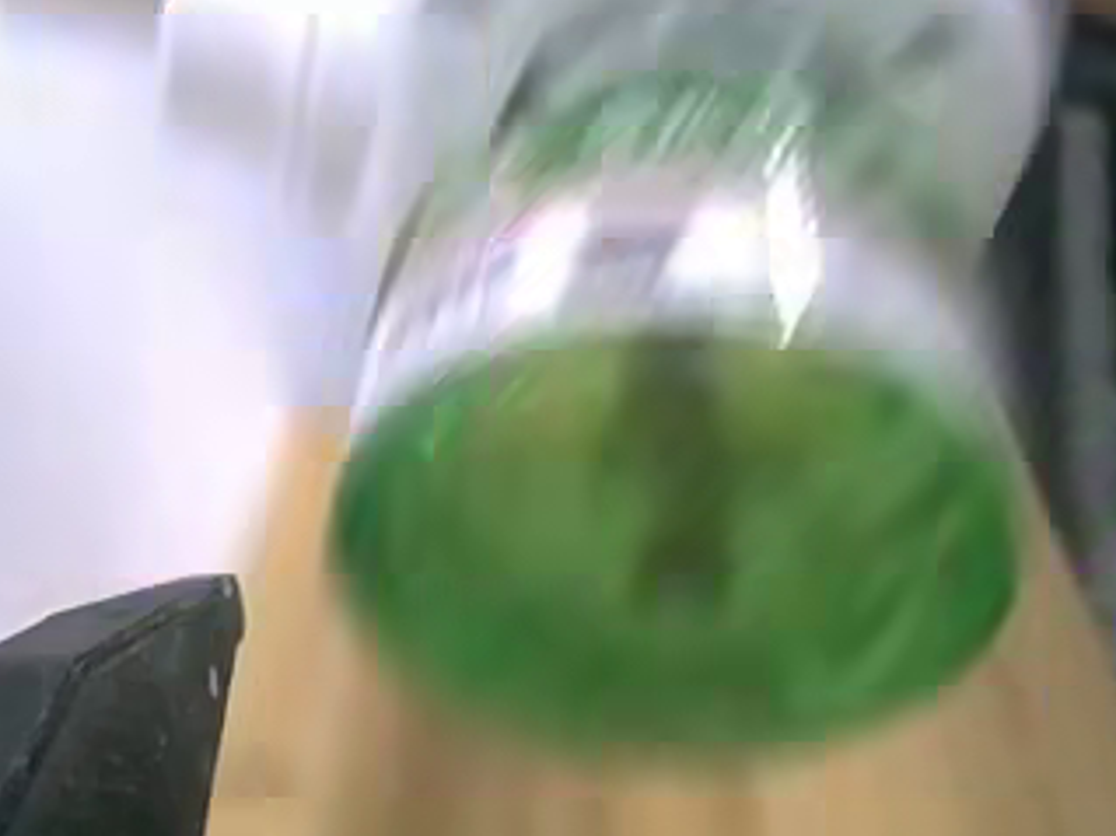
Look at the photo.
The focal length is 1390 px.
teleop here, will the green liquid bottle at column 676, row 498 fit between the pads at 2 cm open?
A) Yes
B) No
B
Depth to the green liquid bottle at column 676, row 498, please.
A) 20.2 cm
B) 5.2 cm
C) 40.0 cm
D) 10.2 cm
D
